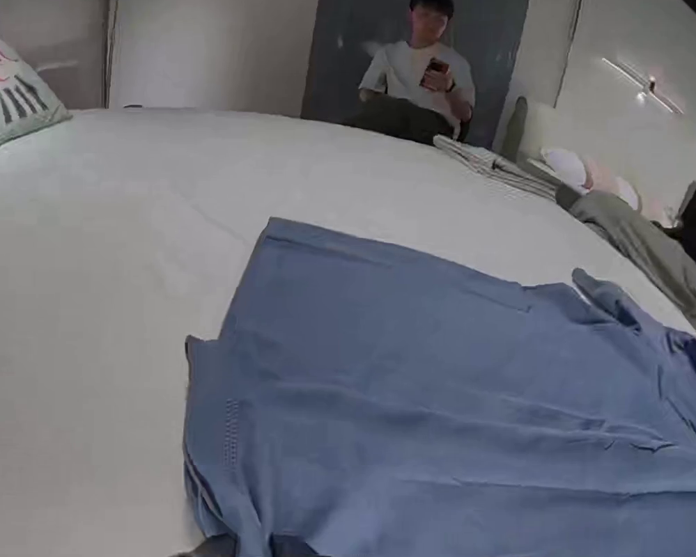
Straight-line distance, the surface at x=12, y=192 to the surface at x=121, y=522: 493 mm.
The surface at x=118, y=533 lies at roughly 113 mm from the camera.
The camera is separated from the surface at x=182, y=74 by 2360 mm.
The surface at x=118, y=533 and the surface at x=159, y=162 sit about 552 mm from each other.
